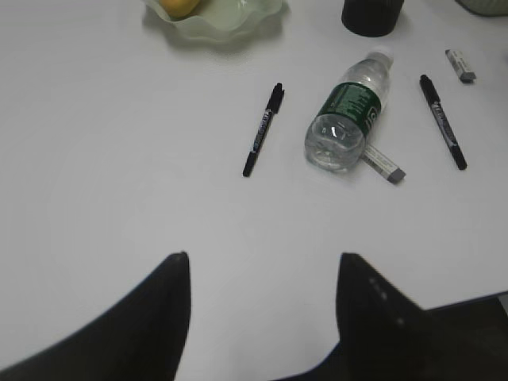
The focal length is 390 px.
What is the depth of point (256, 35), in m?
0.55
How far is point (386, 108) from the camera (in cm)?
47.5
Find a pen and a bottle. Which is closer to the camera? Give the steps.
Pen: at (427, 87), depth ≈ 48.5 cm
Bottle: at (336, 139), depth ≈ 38.9 cm
Comparison: 38.9 < 48.5
Closer to the camera: bottle
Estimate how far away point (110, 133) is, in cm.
44.5
